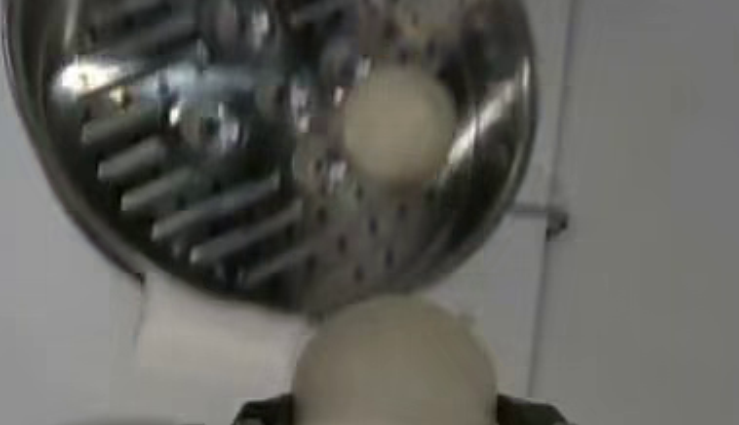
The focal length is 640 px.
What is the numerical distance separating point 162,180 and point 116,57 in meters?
0.080

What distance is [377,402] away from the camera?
20.9 cm

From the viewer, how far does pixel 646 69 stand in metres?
0.702

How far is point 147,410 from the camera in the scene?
484 mm

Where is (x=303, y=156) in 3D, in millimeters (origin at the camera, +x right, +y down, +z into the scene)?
(-43, -35, 416)

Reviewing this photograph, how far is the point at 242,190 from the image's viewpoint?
39.9cm

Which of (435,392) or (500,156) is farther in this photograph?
(500,156)

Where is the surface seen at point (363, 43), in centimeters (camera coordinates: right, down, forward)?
(-0.4, -11.4, 44.5)

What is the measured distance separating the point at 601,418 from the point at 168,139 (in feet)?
1.539

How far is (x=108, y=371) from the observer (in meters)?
0.481

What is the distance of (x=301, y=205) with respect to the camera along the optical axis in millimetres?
409

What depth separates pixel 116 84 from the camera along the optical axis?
0.387m

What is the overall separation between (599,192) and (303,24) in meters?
0.366

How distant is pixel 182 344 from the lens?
0.314 meters

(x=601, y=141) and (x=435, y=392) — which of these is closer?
(x=435, y=392)

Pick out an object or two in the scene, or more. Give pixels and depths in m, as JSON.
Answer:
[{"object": "steamer", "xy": [127, 77], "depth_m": 0.390}]

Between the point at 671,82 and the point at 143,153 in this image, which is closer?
the point at 143,153
